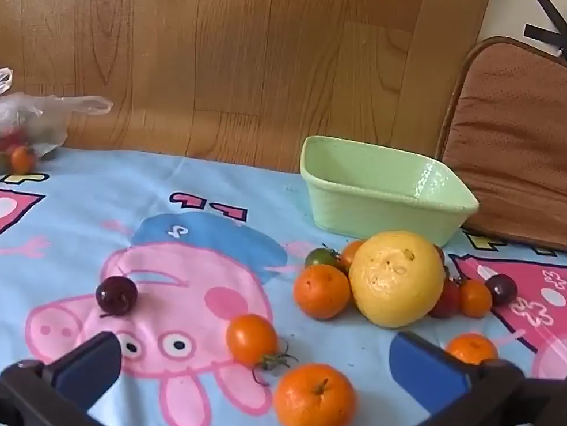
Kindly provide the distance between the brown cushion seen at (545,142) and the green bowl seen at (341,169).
31.5 cm
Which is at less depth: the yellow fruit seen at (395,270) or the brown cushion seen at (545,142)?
the yellow fruit
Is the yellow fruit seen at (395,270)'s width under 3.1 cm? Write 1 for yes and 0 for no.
0
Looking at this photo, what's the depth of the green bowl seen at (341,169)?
51.0 cm
